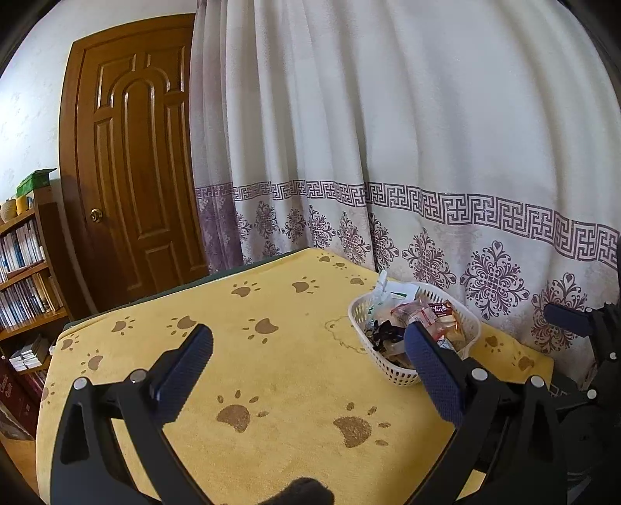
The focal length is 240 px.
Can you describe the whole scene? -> A surface covered with a yellow paw-print cloth fills the middle of the room, and a white plastic basket full of small wrapped items sits on it. Behind it hang pale curtains with a purple key-pattern border and floral motifs, next to a brown wooden door and a bookshelf on the left. Dark gripper fingers reach in from the bottom and right edges.
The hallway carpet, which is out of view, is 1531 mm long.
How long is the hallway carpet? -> The hallway carpet is 1531 mm long.
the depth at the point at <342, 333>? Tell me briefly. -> Maybe 376 millimeters.
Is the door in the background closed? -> Yes, it's closed.
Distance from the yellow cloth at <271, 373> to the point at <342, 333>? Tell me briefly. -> Best guess: 133 millimeters.
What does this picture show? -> A robot gripper's view of a table with a yellow paw-print cover and a white basket of packets, in front of a patterned curtain and a wooden door.
